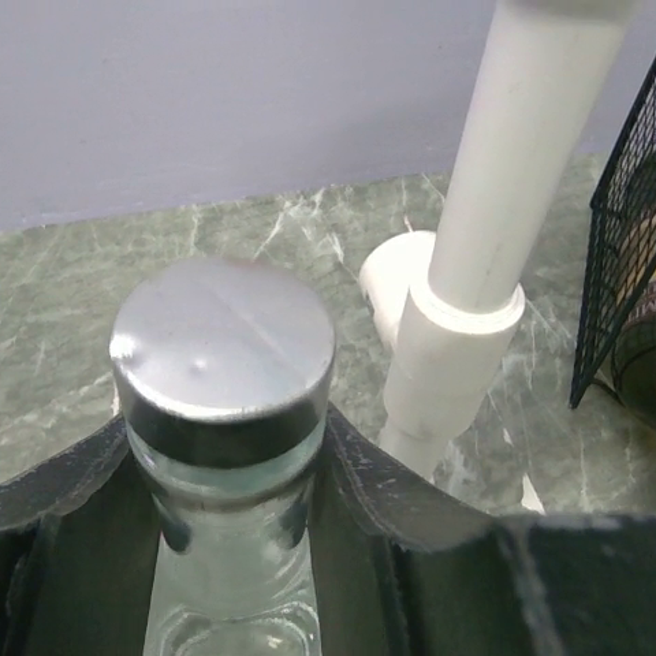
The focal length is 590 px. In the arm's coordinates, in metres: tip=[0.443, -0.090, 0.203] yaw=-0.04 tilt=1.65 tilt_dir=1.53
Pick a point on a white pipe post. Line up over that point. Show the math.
White pipe post: at (555, 37)
Going straight down, the gripper lands at: (266, 629)
Offset right in the picture ~ 0.064 m
Offset up in the picture ~ 0.026 m
Picture right, in the arm's axes = (cos(yaw), sin(yaw)) = (cos(-0.04), sin(-0.04)) = (0.999, -0.040)
Picture up, in the arm's axes = (-sin(yaw), cos(yaw)) = (0.040, 0.999)
Move = offset right * picture right + offset up * picture up = 0.064 * (0.999, -0.040) + 0.026 * (0.040, 0.999) = (0.065, 0.023) m
Target = tip + move = (0.443, -0.090) + (0.065, 0.023) = (0.508, -0.067) m
Distance to move = sqrt(0.065**2 + 0.023**2) = 0.069 m
Lined up before moving (within 0.02 m)? 0.069 >= 0.02, so no
